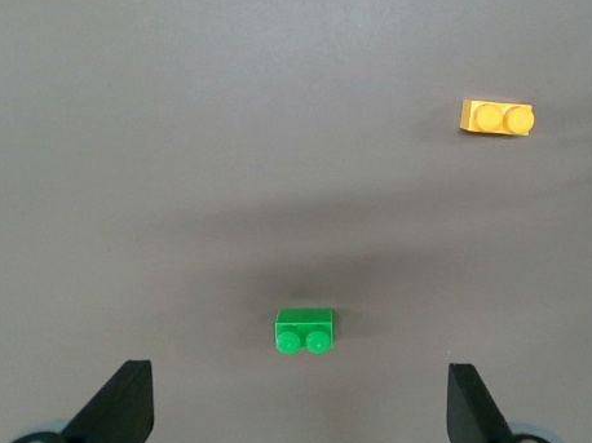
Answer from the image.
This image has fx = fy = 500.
Does aligning the hand with the yellow block at pixel <498, 116> involve moving right?
(1) Yes
(2) No
1
To get the yellow block at pixel <498, 116> straight ahead of the gripper, up or down in its camera view?
(1) up
(2) down
1
Along the gripper's pointing direction, how far is the fingertip plane from the yellow block at pixel <498, 116>?
(1) 626 mm
(2) 338 mm
2
